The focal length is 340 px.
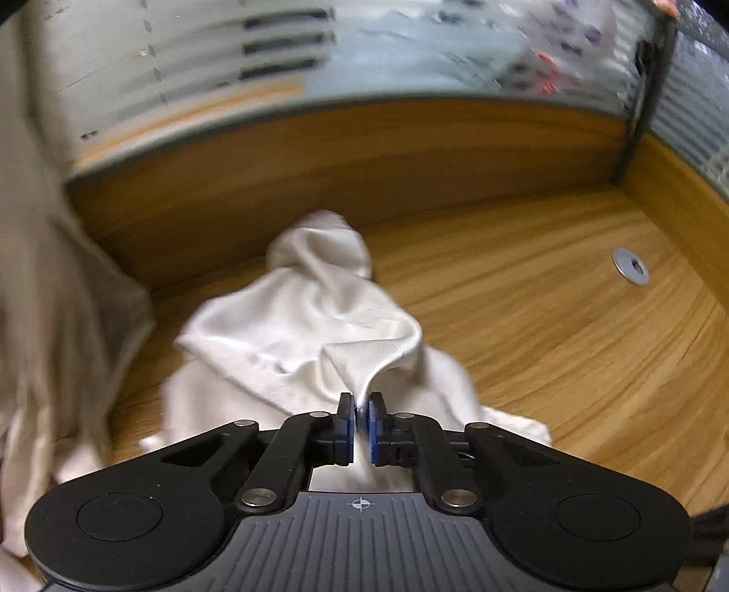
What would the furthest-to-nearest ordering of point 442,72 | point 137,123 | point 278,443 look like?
point 442,72 → point 137,123 → point 278,443

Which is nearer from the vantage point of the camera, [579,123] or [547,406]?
[547,406]

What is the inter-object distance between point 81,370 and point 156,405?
7.6 cm

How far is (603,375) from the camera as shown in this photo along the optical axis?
243mm

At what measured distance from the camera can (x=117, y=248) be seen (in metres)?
0.246

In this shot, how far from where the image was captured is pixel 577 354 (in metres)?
0.256

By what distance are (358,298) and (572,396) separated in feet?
0.635

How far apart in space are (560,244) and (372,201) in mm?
226

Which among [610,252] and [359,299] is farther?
[610,252]

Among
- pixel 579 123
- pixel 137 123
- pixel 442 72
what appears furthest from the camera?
pixel 579 123

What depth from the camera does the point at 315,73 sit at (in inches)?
8.79

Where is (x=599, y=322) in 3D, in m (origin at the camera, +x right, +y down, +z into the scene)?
(0.240, 0.014, 0.276)

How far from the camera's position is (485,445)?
0.256ft

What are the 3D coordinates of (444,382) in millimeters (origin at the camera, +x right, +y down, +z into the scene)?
(55, 48, 210)

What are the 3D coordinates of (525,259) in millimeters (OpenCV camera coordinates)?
(174, -51, 324)

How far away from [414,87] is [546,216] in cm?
23.6

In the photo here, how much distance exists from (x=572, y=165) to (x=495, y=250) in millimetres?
230

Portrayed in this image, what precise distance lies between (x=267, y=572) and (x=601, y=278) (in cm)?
40.3

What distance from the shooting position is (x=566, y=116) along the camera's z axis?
1.029ft

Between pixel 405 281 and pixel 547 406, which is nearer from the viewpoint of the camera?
pixel 547 406

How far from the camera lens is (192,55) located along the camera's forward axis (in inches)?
6.72

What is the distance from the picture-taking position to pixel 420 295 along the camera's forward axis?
0.962 feet

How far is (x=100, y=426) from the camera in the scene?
0.668ft
